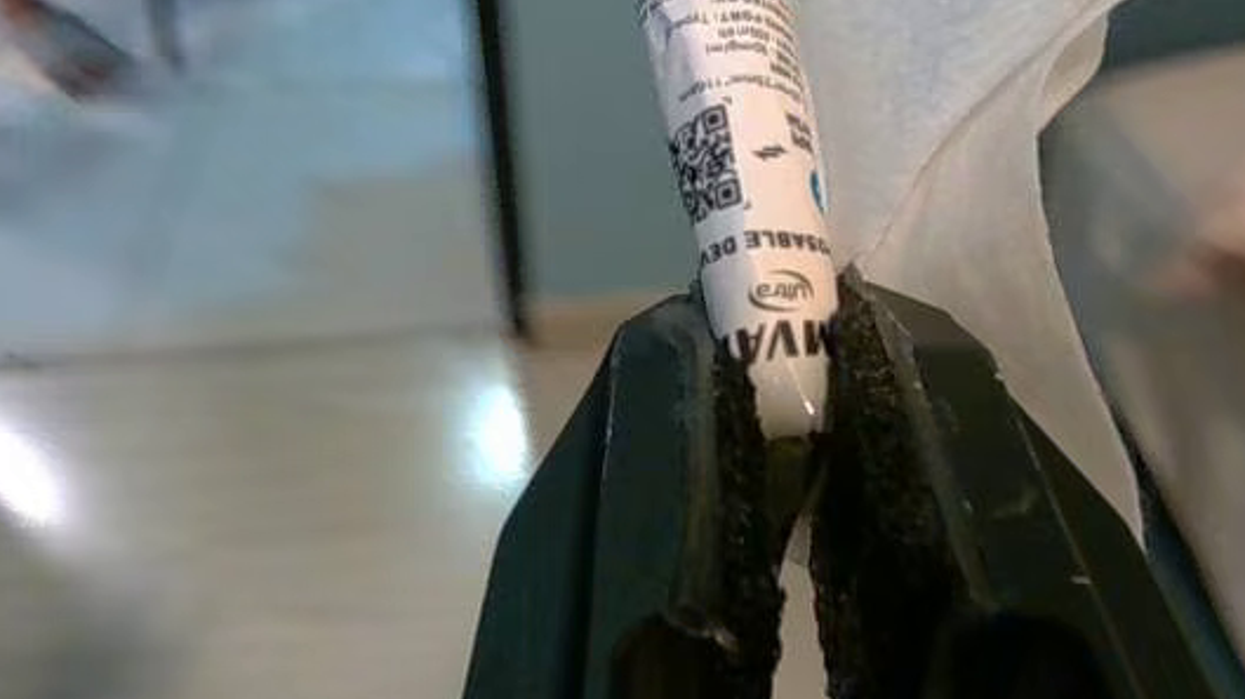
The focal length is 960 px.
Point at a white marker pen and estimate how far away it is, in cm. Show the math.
Location: (707, 8)
Edges: (653, 66), (792, 39)
Span in the image = sqrt((792 - 653)^2 + (66 - 39)^2) = 142 px
Actual span ≈ 1.5 cm
Distance from the camera = focal length * actual span / span in the image = 960 * 1.5 / 142 = 10.1 cm
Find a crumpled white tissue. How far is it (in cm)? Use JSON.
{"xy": [1024, 81], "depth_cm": 11.5}
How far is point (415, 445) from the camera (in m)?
0.929
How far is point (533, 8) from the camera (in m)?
0.784
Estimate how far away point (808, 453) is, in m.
0.082
